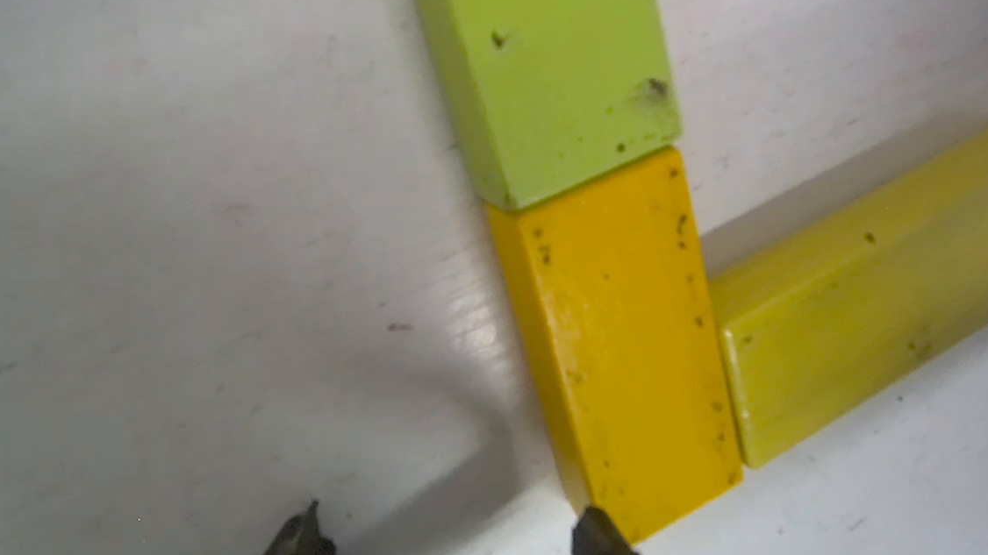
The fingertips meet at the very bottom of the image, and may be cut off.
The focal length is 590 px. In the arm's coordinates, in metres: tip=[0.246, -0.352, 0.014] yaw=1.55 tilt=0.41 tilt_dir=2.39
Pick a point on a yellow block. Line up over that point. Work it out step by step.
Yellow block: pixel (884, 284)
Where the gripper would land: (436, 503)
Gap right in the image: about 0.078 m
Gap up in the image: about 0.035 m
Image right, in the arm's axes = (cos(yaw), sin(yaw)) = (cos(1.55), sin(1.55)) = (0.021, 1.000)
Image up, in the arm's axes = (-sin(yaw), cos(yaw)) = (-1.000, 0.021)
Move = gap right * image right + gap up * image up = 0.078 * (0.021, 1.000) + 0.035 * (-1.000, 0.021) = (-0.033, 0.079) m
Target = tip + move = (0.246, -0.352) + (-0.033, 0.079) = (0.213, -0.273) m
Length of the move = sqrt((-0.033)^2 + 0.079^2) = 0.086 m
Lined up already (within 0.02 m)? 0.086 >= 0.02, so no
